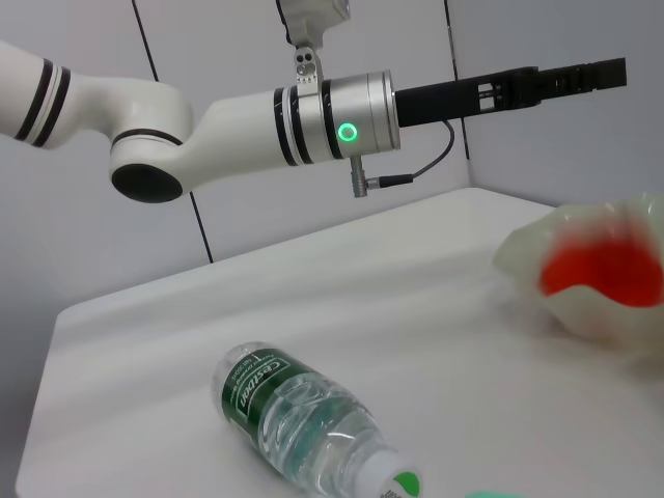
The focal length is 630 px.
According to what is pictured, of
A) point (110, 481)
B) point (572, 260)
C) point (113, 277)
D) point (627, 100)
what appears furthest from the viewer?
point (113, 277)

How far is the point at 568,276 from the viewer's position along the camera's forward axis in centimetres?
48.6

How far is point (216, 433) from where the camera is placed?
1.487 feet

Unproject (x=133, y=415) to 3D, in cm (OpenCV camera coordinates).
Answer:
(-16.3, 13.1, 50.3)

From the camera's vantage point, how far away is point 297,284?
70.8cm

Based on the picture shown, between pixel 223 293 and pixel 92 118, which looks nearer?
pixel 92 118

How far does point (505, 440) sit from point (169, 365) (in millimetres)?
322

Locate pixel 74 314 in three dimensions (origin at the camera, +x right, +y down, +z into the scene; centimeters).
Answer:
(-32.2, 7.8, 77.1)

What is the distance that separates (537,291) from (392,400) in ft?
0.473

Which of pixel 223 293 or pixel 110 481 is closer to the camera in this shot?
pixel 110 481

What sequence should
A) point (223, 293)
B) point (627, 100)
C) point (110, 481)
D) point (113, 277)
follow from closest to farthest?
point (110, 481) → point (627, 100) → point (223, 293) → point (113, 277)

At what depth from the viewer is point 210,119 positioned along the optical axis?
0.481 m

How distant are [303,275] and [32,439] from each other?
331mm

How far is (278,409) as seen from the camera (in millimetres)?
368

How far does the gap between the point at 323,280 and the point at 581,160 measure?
0.324m

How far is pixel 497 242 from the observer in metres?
0.703

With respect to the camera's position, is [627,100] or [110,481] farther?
[627,100]

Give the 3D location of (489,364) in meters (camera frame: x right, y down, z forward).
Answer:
(0.111, 0.084, 0.464)

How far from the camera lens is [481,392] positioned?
0.432 m

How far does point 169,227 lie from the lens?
0.841 metres

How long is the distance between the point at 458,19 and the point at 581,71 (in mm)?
471

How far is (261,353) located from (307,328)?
167 millimetres

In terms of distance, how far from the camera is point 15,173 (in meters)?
0.761
